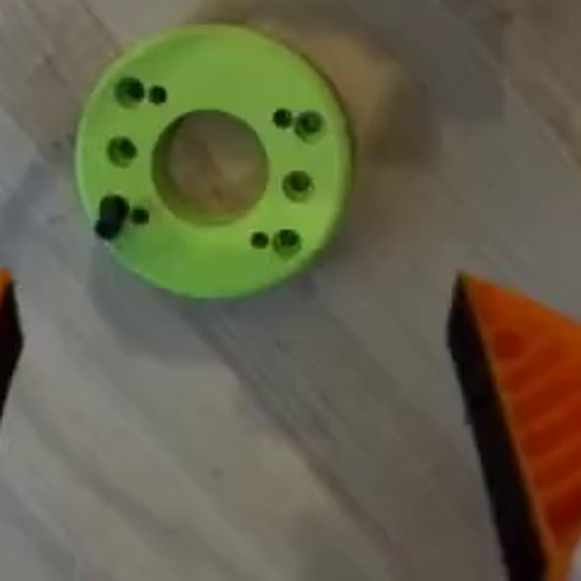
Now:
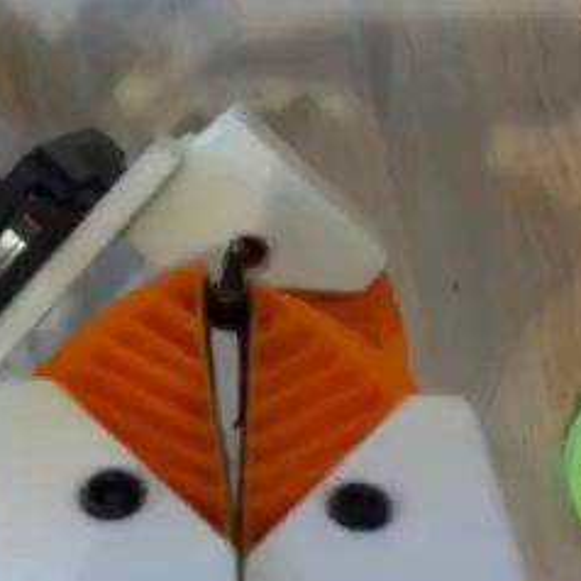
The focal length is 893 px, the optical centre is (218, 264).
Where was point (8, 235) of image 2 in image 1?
out of view
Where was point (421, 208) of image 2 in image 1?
out of view
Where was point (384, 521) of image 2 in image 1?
on the gripper
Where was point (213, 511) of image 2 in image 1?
on the gripper
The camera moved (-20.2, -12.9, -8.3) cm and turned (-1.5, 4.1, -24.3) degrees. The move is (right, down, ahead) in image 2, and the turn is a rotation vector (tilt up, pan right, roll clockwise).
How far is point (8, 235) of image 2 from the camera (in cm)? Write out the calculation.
In image 1: out of view, so can't triangulate
Depth: about 19.9 cm
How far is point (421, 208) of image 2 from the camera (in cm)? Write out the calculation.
In image 1: out of view, so can't triangulate
Depth: about 37.8 cm
